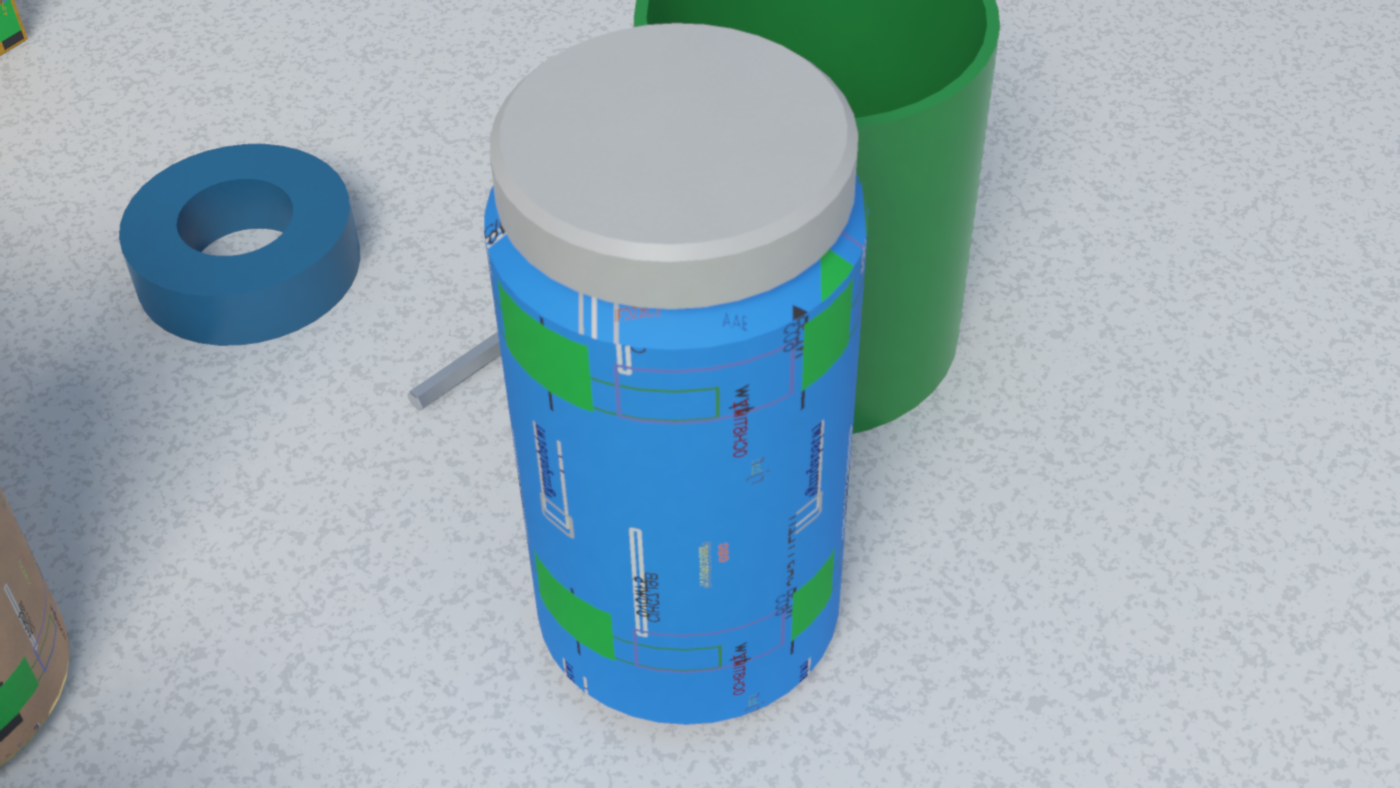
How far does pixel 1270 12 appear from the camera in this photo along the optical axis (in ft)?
1.900

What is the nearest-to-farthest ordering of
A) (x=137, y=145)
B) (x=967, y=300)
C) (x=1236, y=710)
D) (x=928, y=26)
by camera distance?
(x=1236, y=710), (x=928, y=26), (x=967, y=300), (x=137, y=145)

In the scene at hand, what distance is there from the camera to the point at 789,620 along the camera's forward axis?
1.233 ft

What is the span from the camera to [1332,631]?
0.414 m

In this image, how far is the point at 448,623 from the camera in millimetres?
419

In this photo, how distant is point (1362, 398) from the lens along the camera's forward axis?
46.3cm

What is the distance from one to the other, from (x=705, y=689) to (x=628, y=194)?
0.419 ft

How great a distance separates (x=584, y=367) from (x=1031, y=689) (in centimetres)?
15.1

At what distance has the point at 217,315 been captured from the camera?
47.3 centimetres

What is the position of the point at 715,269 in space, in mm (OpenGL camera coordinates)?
(3, 21, -295)

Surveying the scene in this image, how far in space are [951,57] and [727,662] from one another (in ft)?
0.542

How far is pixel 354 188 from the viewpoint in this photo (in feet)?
1.725

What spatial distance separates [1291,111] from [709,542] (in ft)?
0.963

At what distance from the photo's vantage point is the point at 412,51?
0.571 meters

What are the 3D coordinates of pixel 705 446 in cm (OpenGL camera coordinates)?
(0.1, -1.0, -32.3)

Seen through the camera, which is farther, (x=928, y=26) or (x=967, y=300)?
(x=967, y=300)

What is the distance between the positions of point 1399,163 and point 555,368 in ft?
1.052

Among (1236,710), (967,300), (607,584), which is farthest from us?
(967,300)

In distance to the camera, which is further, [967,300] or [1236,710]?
[967,300]

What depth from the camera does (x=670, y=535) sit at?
1.122 ft

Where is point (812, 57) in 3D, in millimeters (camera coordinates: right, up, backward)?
(30, 89, -467)

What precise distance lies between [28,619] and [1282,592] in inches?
11.31
